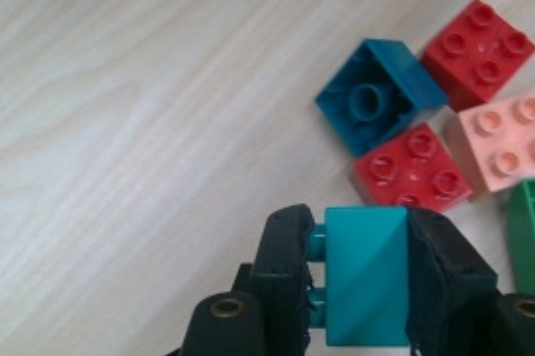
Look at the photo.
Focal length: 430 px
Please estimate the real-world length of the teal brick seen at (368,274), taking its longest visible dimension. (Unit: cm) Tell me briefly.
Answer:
Estimated 3.1 cm.
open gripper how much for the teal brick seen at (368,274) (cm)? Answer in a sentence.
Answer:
I'd say 1.9 cm.
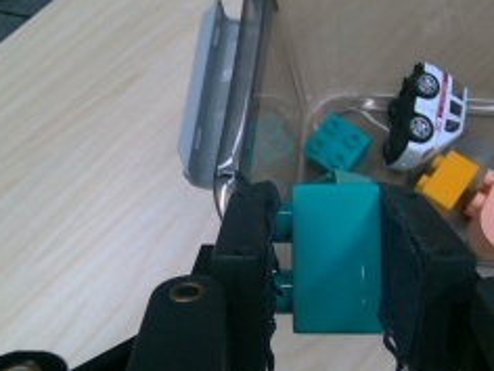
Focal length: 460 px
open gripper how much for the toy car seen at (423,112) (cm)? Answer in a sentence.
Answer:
I'd say 4.9 cm.
